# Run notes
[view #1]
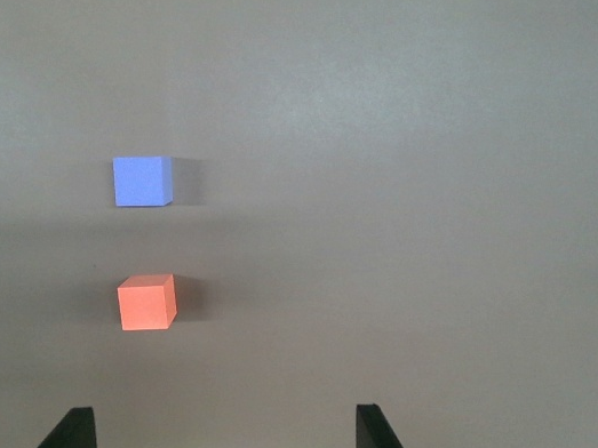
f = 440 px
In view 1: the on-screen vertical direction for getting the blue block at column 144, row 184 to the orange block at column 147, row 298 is down
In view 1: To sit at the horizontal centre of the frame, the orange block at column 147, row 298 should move right.
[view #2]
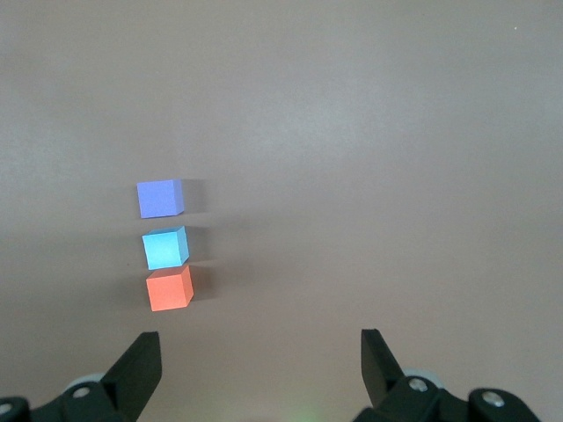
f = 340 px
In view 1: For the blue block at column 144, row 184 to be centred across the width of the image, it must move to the right.
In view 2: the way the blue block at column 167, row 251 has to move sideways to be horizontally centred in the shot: right.
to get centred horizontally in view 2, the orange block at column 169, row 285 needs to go right.
